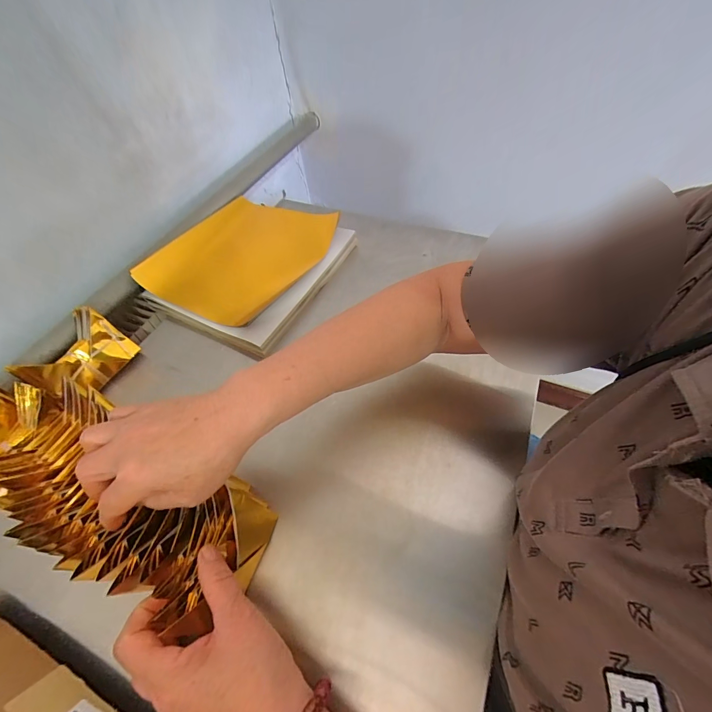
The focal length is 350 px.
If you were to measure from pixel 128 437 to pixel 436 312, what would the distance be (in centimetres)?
26.3

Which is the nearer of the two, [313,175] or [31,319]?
[31,319]

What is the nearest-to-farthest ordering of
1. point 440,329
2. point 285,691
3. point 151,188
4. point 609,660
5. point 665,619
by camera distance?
1. point 665,619
2. point 609,660
3. point 285,691
4. point 440,329
5. point 151,188

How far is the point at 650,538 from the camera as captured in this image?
184mm

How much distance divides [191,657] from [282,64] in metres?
0.885

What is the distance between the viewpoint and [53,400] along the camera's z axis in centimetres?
36.1

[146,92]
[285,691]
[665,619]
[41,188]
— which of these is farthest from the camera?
[146,92]

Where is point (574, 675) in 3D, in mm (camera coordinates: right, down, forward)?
(121, 177, 194)

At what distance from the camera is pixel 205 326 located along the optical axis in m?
0.472

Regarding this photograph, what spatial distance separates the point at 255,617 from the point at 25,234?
1.637 feet

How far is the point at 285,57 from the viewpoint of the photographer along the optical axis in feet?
2.250

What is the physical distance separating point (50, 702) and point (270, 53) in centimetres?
87.3

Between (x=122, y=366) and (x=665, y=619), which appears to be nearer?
(x=665, y=619)

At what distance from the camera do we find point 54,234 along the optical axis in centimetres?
45.2

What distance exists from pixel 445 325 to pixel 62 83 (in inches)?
20.01

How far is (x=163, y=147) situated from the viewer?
53.3cm

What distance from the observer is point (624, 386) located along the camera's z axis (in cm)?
23.8

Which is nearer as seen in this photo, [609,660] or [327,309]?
[609,660]

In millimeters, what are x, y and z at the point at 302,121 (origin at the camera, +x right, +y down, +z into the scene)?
(-116, -514, 769)

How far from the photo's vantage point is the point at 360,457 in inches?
18.57

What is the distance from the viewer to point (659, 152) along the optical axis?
80.5 cm

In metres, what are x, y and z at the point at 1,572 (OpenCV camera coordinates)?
(-0.335, 0.205, 0.333)

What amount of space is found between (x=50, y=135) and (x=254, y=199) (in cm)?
39.1
